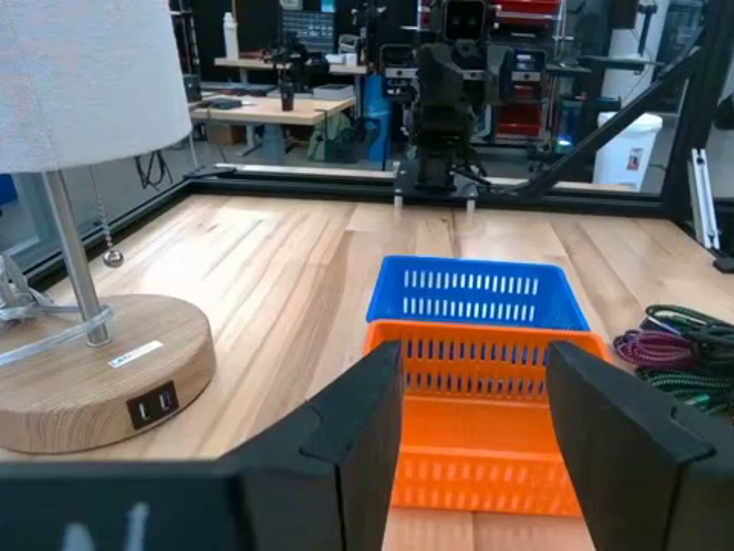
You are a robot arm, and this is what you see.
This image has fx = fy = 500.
If the orange basket at [482, 464] swapped spots with whatever lies at the centre of the frame, would the orange basket at [482, 464] head left or right?
left
From the viewpoint of someone looking out from the camera, is the orange basket at [482, 464] on their left or right?
right
